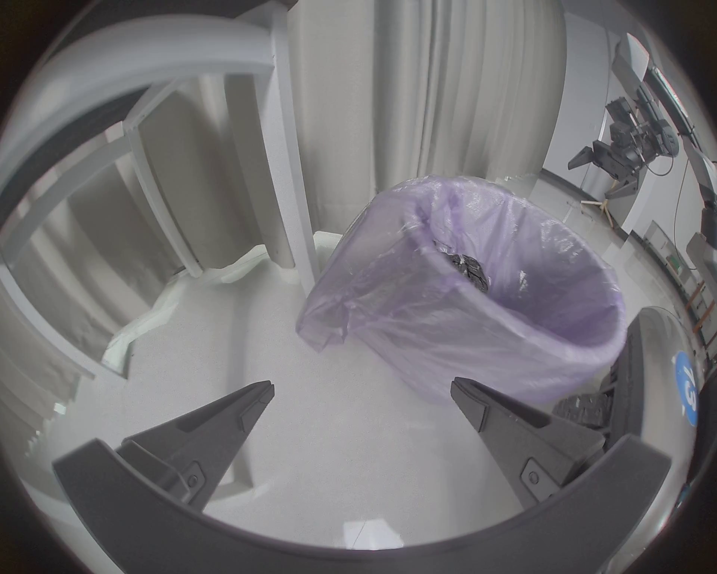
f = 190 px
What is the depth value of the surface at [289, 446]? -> Roughly 217 mm
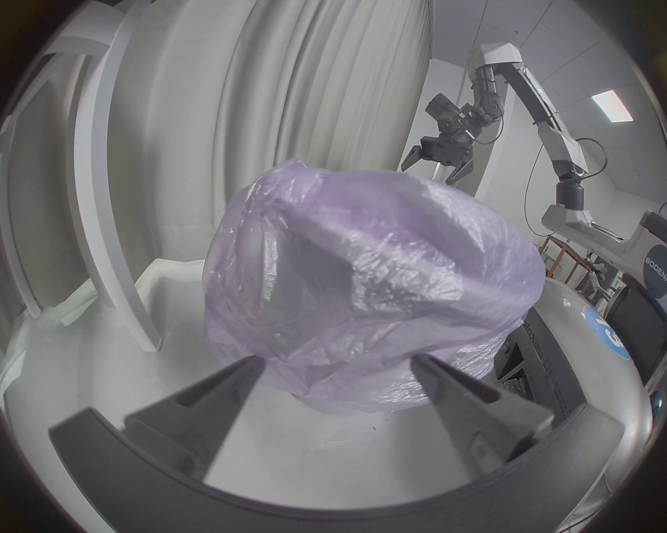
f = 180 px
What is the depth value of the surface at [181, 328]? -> Roughly 229 mm
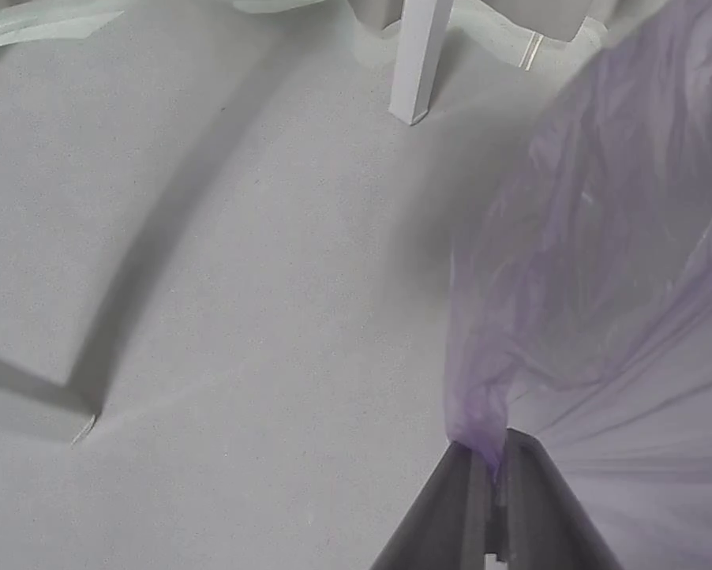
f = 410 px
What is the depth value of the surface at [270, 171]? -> Roughly 316 mm
